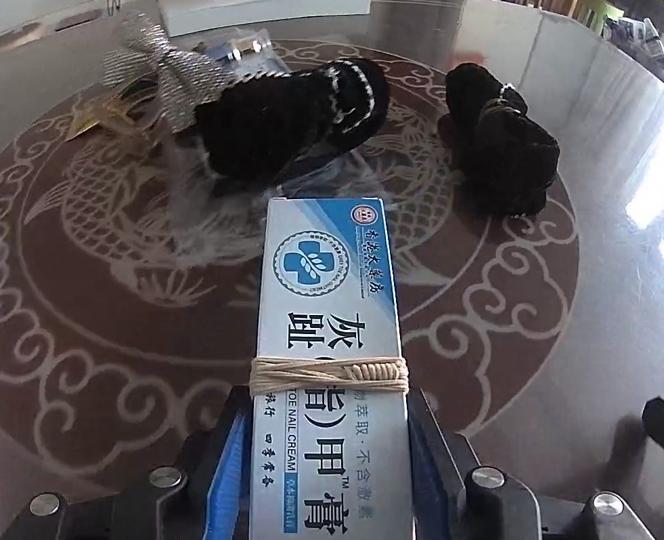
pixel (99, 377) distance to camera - 5 inches
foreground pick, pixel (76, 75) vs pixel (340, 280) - pixel (340, 280)
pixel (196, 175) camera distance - 8 inches
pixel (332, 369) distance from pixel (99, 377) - 3 inches
